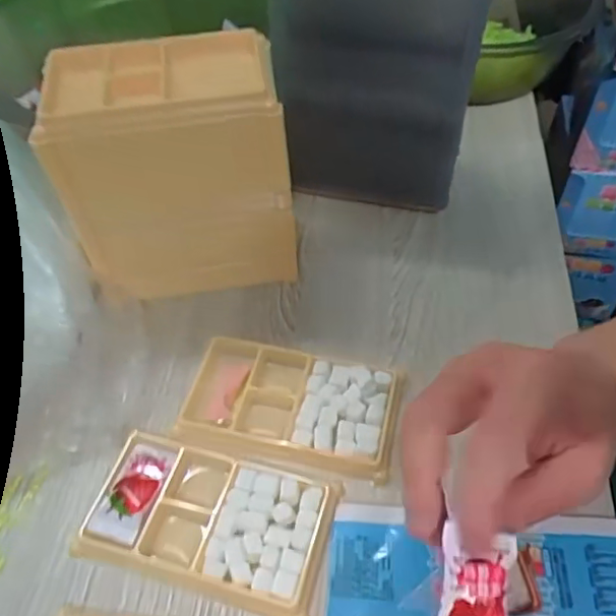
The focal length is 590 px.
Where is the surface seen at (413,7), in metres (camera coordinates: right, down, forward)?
(0.064, -0.184, 0.363)

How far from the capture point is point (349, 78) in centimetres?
41.7

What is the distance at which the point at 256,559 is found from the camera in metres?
0.313

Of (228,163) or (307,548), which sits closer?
(307,548)

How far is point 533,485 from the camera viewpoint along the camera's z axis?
0.246 m

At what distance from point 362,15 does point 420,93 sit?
66 mm

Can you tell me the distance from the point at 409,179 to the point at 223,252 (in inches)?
6.35

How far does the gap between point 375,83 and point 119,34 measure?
1.349 ft

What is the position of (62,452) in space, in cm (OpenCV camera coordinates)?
(-15.2, 9.0, 36.7)

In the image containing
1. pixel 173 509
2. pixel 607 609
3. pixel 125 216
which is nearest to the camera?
pixel 607 609

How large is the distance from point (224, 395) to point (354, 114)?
225 millimetres

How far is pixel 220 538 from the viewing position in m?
0.322

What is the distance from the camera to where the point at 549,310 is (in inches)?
17.24

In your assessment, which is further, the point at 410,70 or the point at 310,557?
the point at 410,70

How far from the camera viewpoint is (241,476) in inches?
13.47

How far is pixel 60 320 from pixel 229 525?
17.4cm

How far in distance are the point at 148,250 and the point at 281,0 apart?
0.188m

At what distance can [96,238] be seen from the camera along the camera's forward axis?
1.273ft

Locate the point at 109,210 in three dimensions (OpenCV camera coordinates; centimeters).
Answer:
(-12.6, -6.2, 37.7)

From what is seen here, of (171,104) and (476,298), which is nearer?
(171,104)

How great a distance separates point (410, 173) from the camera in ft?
1.522

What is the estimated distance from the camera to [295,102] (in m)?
0.444

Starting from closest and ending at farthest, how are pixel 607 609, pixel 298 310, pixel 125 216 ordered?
pixel 607 609 < pixel 125 216 < pixel 298 310
